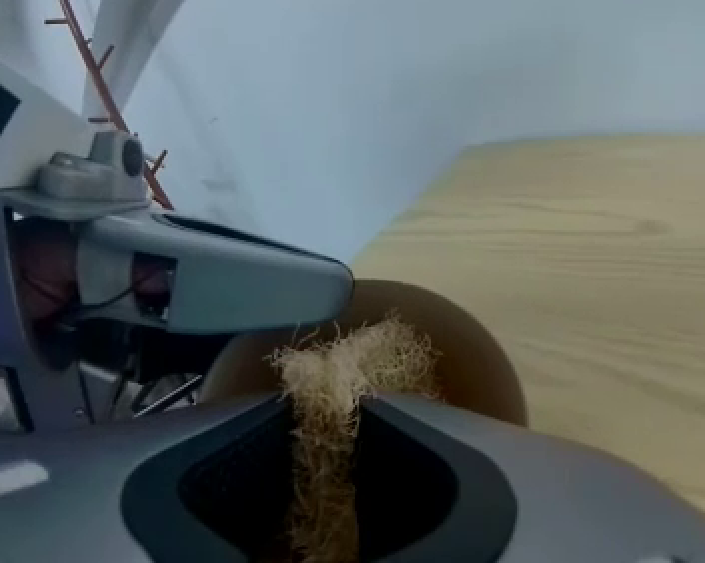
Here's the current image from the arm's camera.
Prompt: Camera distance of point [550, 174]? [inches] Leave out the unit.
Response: 11.4

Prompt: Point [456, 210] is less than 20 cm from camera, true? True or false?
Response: False.

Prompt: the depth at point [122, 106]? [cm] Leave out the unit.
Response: 109.1

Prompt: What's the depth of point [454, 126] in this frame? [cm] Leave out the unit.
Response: 44.0

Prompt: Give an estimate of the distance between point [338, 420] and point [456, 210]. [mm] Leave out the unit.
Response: 263

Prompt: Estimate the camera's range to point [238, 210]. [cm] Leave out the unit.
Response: 104.0

